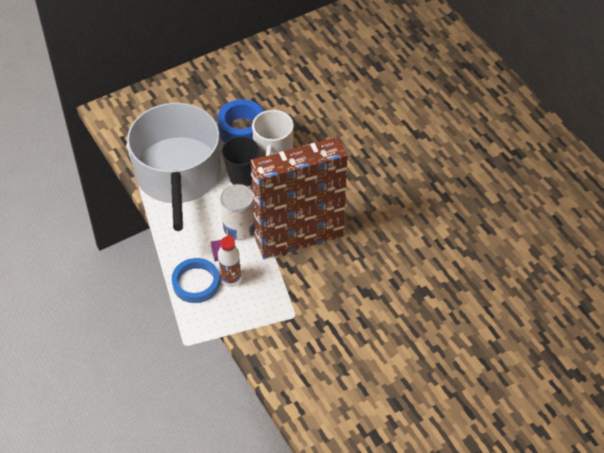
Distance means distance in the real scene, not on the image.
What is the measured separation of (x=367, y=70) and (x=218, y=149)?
48.2cm

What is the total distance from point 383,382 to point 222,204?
50.4 cm

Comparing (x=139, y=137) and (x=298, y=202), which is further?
(x=139, y=137)

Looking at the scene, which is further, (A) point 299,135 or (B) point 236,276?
(A) point 299,135

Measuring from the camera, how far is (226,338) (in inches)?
91.12

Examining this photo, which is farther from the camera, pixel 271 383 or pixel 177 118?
pixel 177 118

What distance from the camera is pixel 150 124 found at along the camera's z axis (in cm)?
256.5

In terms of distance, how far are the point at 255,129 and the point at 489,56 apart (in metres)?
0.648

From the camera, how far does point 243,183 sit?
2532 mm

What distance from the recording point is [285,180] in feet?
7.354

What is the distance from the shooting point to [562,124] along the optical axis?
8.732 ft

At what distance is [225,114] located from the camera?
2.615 m

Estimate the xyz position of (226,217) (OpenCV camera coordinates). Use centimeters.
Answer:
(-16.1, -1.9, 240.6)

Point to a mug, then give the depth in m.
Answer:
(273,130), 2.601 m

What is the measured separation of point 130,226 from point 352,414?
4.196 ft

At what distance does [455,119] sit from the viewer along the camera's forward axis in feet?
8.761

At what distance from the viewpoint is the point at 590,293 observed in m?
2.379

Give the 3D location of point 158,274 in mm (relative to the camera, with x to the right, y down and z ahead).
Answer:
(-411, 136, 3243)
